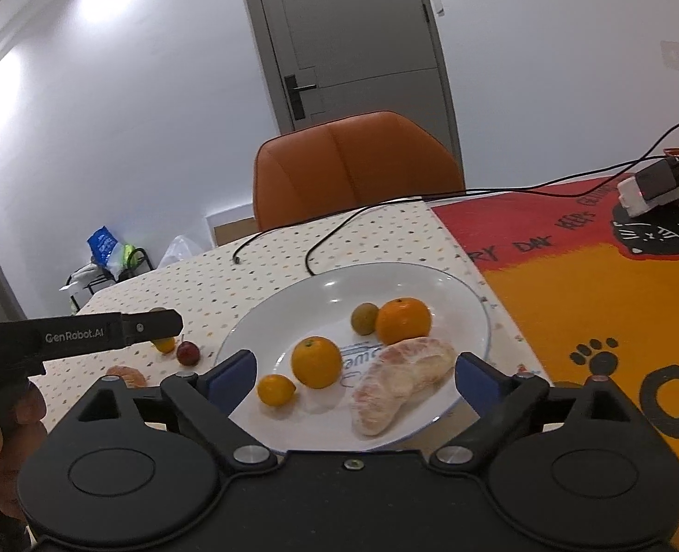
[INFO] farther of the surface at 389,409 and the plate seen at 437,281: the plate seen at 437,281
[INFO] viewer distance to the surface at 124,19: 1.2 m
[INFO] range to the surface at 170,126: 1.6 m
